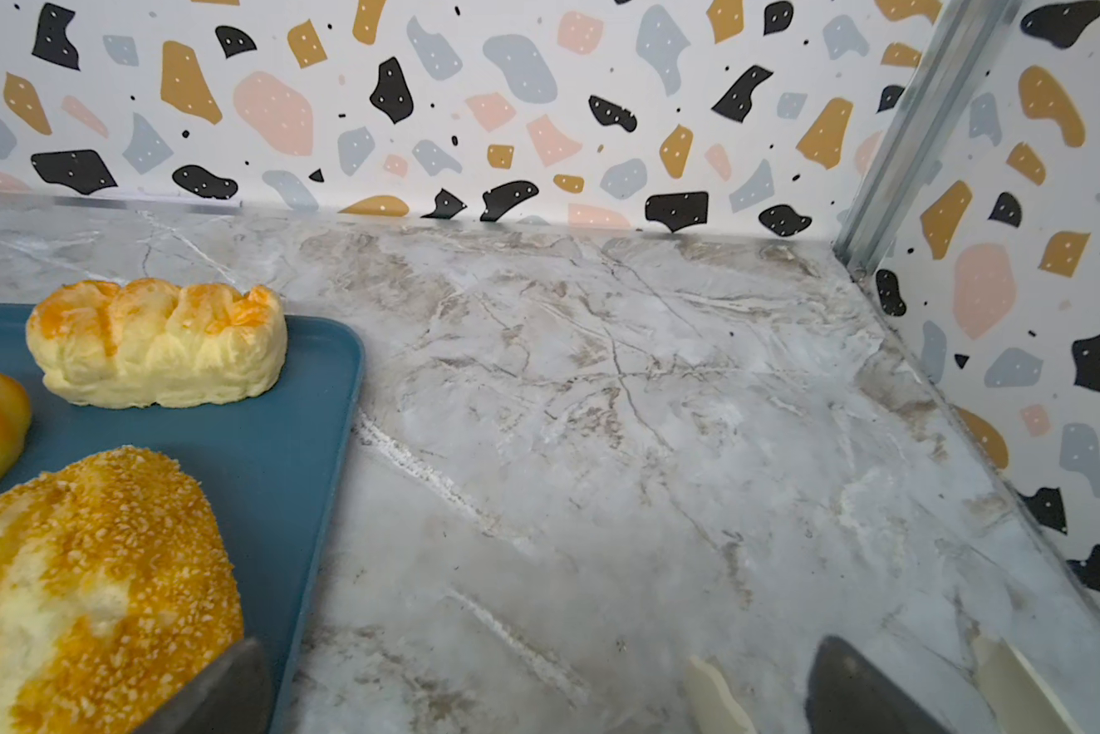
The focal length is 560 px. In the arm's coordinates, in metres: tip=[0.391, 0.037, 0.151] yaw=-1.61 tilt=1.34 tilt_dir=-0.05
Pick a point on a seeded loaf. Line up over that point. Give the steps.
Seeded loaf: pixel (37, 631)
Spot straight below the gripper: below the picture
Gap right in the picture: about -0.140 m
Gap up in the picture: about 0.032 m
Picture right, in the arm's axes = (cos(yaw), sin(yaw)) = (cos(-1.61), sin(-1.61)) = (-0.039, -0.999)
Picture up, in the arm's axes = (-sin(yaw), cos(yaw)) = (0.999, -0.039)
Move = gap right * picture right + gap up * picture up = -0.140 * (-0.039, -0.999) + 0.032 * (0.999, -0.039) = (0.037, 0.139) m
Target = tip + move = (0.391, 0.037) + (0.037, 0.139) = (0.428, 0.176) m
Distance to move = sqrt(0.037^2 + 0.139^2) = 0.144 m
Lined up before the move (within 0.02 m)? 0.144 >= 0.02, so no
